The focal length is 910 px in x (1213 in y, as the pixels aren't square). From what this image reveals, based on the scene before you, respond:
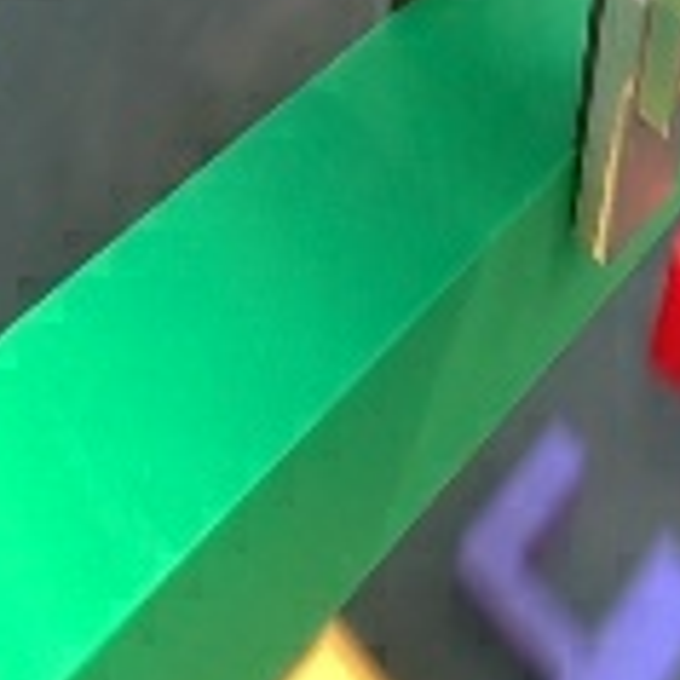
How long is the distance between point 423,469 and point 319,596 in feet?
0.07

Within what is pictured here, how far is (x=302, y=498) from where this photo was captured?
121 millimetres

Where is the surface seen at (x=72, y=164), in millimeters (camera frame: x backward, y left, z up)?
(-392, 111, 56)

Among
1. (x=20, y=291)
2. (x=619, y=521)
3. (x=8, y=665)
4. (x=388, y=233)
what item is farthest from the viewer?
(x=619, y=521)

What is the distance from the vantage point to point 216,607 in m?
0.12

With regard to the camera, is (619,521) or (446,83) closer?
(446,83)

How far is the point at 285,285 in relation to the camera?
0.13 m

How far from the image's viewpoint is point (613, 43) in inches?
4.50

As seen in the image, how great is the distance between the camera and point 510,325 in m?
0.14

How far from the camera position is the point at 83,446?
0.385 feet

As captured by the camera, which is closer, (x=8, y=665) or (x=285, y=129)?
(x=8, y=665)

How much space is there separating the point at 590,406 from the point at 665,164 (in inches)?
13.07

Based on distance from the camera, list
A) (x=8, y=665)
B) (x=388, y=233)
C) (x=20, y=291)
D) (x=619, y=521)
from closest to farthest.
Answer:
1. (x=8, y=665)
2. (x=388, y=233)
3. (x=20, y=291)
4. (x=619, y=521)

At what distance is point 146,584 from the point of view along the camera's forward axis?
108 mm

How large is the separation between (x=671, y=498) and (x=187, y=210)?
35.2cm

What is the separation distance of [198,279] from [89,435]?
0.070ft

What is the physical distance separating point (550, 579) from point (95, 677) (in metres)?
0.34

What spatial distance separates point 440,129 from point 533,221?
1.8 cm

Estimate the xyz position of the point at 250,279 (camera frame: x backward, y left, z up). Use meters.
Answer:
(-0.127, 0.012, 0.006)

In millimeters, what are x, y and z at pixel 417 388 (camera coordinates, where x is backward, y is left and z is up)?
(-129, -11, -5)

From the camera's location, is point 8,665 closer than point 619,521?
Yes

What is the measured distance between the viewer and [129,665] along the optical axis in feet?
0.36

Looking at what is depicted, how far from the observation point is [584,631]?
40.2 centimetres
